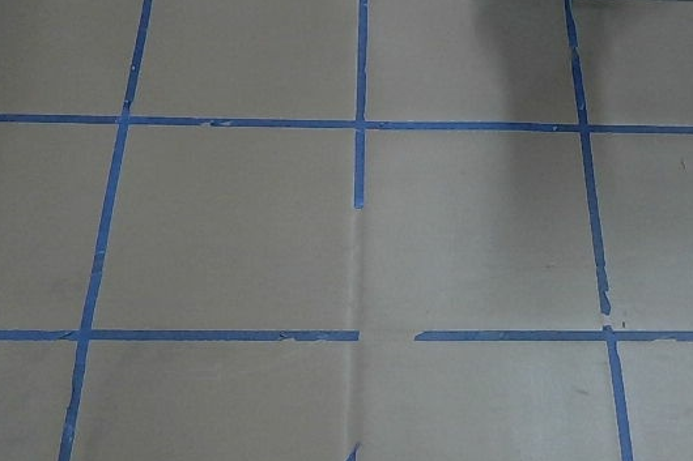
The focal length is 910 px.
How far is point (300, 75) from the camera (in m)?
0.999
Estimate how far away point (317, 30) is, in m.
1.030
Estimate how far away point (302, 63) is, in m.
1.006
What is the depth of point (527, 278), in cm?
89.0
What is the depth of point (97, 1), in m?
1.039
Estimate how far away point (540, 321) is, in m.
0.867
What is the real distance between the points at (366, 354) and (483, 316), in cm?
11.6
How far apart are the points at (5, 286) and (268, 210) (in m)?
0.255
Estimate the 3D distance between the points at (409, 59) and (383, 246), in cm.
23.7
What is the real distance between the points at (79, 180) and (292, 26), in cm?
28.9
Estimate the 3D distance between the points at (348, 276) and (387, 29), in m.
0.309
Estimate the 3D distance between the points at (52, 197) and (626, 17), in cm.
66.0
